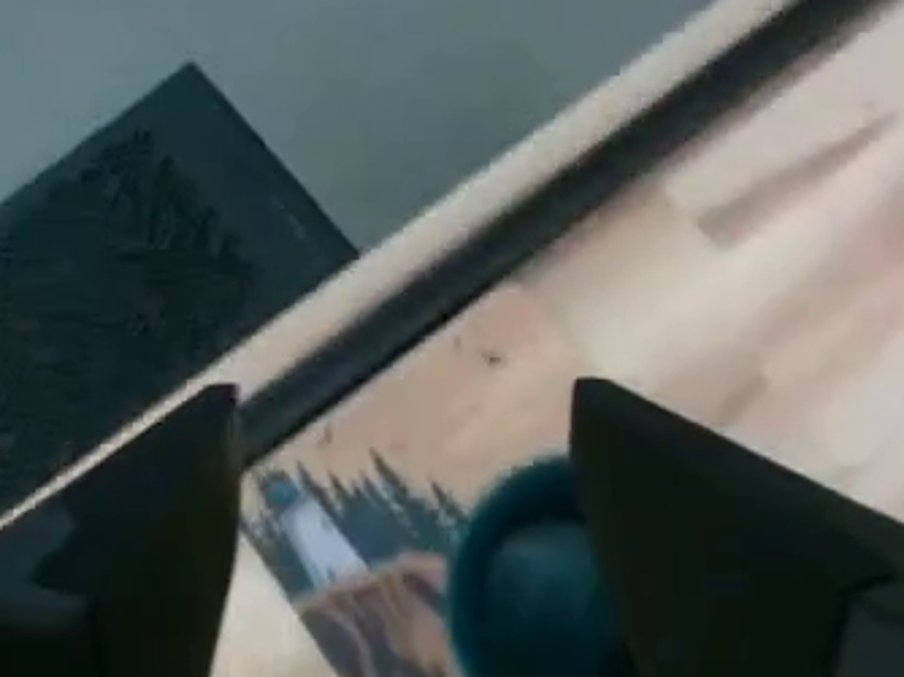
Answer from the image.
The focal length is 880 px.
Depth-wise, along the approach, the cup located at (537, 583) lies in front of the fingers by 3.9 inches.
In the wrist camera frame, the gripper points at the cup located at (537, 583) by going down.
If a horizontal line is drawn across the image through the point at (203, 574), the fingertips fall above it.
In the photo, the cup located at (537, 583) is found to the right of the gripper.
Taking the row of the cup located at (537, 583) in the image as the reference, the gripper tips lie above it.
